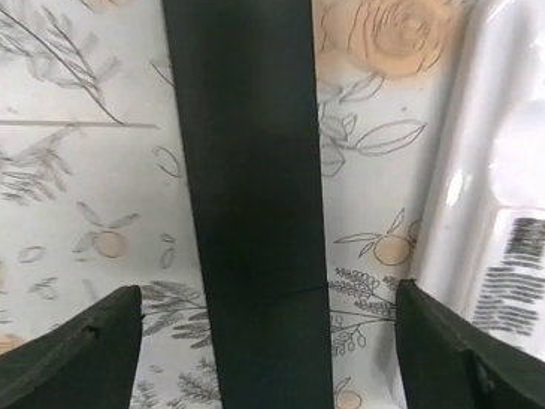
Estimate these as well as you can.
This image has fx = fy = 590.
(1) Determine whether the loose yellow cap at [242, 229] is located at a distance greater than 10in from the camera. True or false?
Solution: I'd need a view that shows the loose yellow cap, and this one doesn't.
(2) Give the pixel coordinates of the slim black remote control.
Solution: [247, 190]
